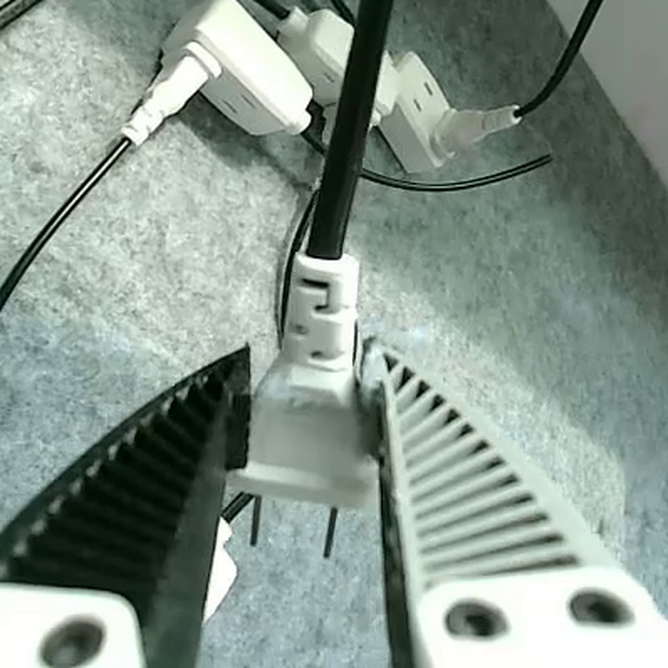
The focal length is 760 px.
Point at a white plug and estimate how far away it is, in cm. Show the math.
Location: (259, 88)
Endpoints: (213, 103), (274, 42)
Apparent size = √((274 − 213)² + (103 − 42)²) = 86 px
Real size ≈ 3.1 cm
Distance = focal length × real size / apparent size = 760 × 3.1 / 86 = 27.4 cm
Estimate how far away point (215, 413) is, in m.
0.112
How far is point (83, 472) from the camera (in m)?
0.098
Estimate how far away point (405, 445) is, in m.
0.103
